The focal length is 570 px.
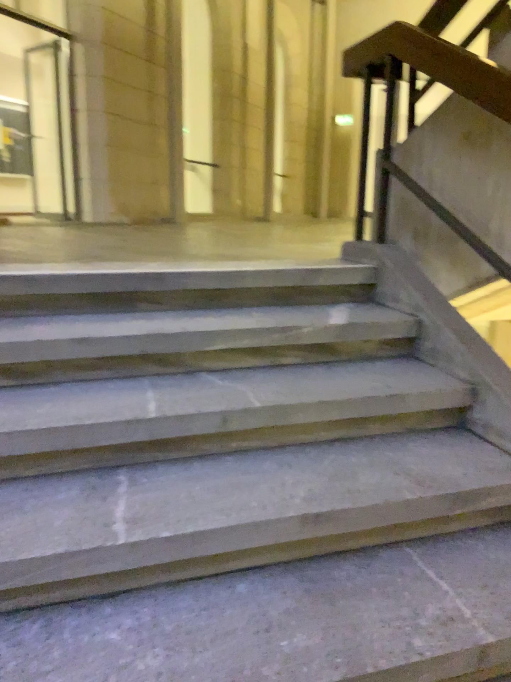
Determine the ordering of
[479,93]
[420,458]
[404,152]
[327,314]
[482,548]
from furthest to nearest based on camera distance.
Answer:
[404,152] > [327,314] > [479,93] > [420,458] > [482,548]

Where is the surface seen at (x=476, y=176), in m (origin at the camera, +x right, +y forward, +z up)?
(0.80, 2.06, 0.57)

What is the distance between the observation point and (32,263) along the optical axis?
2.13 meters

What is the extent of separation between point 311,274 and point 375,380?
0.61 metres

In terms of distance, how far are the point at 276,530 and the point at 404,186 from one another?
145 centimetres

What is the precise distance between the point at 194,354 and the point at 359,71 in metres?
1.45

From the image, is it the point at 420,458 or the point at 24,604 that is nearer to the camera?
the point at 24,604

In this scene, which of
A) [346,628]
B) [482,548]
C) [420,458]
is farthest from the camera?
[420,458]

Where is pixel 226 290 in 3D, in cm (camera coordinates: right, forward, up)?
(-11, 219, 17)

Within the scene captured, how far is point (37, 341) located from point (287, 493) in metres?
0.88

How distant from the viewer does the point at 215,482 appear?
4.84ft

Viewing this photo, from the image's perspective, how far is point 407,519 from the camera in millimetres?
1470

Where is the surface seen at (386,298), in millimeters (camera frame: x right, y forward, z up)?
(516, 2238, 138)

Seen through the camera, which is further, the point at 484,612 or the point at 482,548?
the point at 482,548

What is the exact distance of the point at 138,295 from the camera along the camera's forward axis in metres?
2.13

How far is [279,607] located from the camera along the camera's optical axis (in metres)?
1.24

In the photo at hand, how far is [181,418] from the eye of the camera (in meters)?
1.56

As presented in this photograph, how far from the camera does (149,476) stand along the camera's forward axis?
58.4 inches

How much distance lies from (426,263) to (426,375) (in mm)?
689

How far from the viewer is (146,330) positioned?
180 cm

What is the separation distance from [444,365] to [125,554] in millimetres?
1212

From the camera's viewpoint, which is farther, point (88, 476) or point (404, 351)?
point (404, 351)

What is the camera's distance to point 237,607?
1.24m
